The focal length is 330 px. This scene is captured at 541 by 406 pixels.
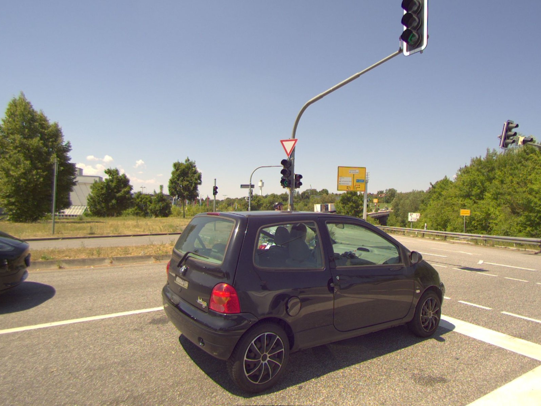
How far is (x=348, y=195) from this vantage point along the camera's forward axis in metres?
60.0

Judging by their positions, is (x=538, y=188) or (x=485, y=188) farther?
(x=485, y=188)

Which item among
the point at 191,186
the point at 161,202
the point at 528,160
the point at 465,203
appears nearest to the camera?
the point at 528,160

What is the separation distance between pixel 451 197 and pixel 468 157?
18.7 feet

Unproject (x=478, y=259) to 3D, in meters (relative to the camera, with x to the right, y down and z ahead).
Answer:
(7.23, 1.89, 11.51)

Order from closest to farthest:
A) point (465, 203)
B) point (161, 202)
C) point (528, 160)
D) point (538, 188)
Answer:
point (538, 188) → point (528, 160) → point (465, 203) → point (161, 202)

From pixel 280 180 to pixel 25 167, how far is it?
58.6ft

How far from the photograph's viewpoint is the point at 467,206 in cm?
3630

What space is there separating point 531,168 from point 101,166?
45.6 meters

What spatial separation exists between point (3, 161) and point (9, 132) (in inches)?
85.1

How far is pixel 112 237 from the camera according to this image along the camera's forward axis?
13780mm

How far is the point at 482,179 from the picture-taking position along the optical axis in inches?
1635

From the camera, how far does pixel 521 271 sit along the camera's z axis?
9214mm

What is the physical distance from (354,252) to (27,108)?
26.1 m

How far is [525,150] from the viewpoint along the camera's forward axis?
117 feet

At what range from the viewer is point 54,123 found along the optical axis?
23525 mm

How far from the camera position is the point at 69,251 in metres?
7.78

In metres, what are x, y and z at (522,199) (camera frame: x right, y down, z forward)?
(21.15, -0.32, 27.78)

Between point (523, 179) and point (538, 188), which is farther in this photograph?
point (523, 179)

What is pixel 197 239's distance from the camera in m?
3.19

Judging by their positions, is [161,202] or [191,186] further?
[161,202]

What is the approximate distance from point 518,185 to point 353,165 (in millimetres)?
22171

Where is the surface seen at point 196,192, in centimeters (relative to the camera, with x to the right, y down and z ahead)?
(-1003, -137, 4549)
